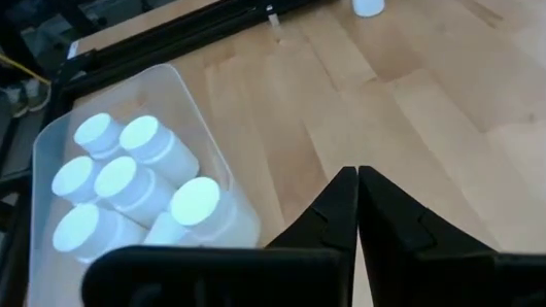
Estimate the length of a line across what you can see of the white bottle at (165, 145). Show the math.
Physical size ≈ 3.7 cm
Edges: (149, 166), (175, 133)
Size in pixels = √((175 - 149)² + (166 - 133)²) = 42 px
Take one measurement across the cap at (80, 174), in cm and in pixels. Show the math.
Physical size ≈ 3.5 cm
Edges: (69, 198), (89, 158)
Size in pixels = √((89 - 69)² + (198 - 158)²) = 45 px
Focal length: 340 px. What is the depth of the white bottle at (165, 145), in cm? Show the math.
Distance = focal length × physical size / size in pixels = 340 × 3.7 / 42 = 30.0 cm
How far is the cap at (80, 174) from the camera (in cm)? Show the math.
Distance = focal length × physical size / size in pixels = 340 × 3.5 / 45 = 26.4 cm
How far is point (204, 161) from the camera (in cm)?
34.5
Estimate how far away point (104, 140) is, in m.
0.297
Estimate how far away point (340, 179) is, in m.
0.093
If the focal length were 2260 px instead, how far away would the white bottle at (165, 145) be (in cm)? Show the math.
Distance = focal length × physical size / size in pixels = 2260 × 3.7 / 42 = 199.1 cm
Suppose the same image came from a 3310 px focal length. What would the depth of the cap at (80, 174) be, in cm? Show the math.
Distance = focal length × physical size / size in pixels = 3310 × 3.5 / 45 = 257.4 cm
